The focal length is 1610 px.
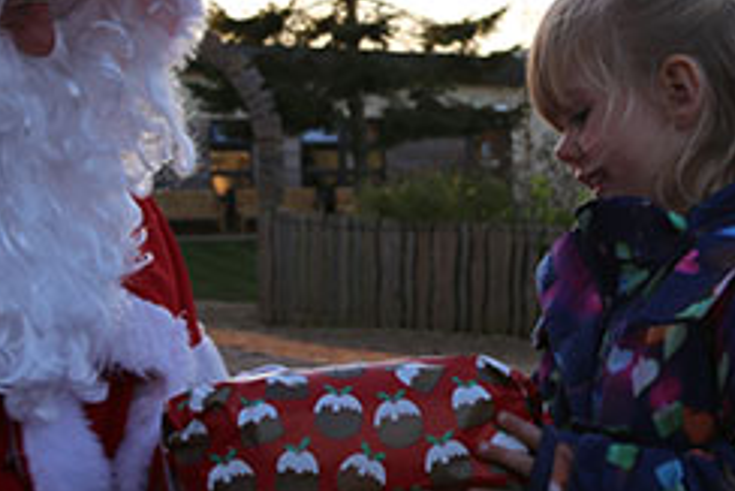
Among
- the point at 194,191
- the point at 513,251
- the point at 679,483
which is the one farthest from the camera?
the point at 194,191

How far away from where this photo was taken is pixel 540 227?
1508 centimetres

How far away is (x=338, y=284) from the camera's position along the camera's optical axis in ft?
52.8

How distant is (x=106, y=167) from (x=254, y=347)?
1165 cm

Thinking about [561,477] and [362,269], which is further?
[362,269]

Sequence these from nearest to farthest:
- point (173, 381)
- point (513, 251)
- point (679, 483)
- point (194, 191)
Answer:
1. point (679, 483)
2. point (173, 381)
3. point (513, 251)
4. point (194, 191)

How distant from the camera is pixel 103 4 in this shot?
2346mm

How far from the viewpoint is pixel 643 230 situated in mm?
1962

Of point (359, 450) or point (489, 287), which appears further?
point (489, 287)

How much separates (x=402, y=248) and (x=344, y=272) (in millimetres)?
689

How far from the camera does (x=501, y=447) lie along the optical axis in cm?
185

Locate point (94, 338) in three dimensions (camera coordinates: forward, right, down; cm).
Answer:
(211, -36, 12)

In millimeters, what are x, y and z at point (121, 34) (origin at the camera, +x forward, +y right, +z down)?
(2337, -356, -306)

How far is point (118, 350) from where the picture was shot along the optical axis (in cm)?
214

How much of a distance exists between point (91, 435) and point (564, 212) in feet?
46.2

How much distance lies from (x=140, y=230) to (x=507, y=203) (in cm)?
1394

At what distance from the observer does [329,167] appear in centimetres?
3833

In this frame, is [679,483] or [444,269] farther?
[444,269]

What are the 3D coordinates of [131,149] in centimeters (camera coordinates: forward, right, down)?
(239, -35, -14)

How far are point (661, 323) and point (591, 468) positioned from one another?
0.19m

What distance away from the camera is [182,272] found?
2502 millimetres

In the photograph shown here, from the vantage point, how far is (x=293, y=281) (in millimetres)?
16303

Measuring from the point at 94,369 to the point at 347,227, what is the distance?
13977 mm
